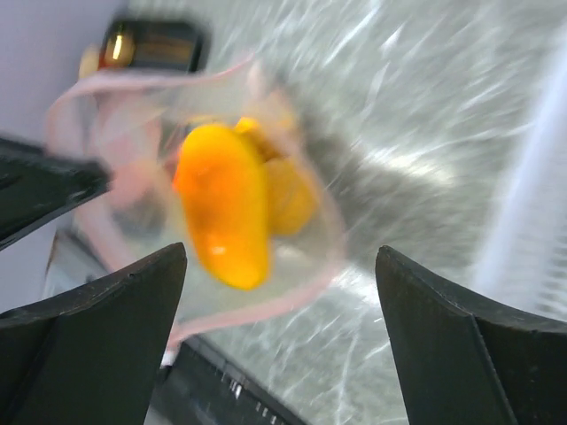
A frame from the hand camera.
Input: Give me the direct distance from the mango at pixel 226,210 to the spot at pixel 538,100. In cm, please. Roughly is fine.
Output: around 27 cm
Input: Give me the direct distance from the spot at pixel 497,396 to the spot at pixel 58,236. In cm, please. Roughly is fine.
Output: around 81 cm
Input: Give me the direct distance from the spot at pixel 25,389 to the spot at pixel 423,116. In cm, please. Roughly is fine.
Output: around 35 cm
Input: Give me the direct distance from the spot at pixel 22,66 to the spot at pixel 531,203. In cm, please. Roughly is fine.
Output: around 72 cm
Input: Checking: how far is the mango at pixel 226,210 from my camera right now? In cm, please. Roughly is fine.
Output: around 22 cm
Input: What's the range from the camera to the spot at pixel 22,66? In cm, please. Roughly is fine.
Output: around 55 cm
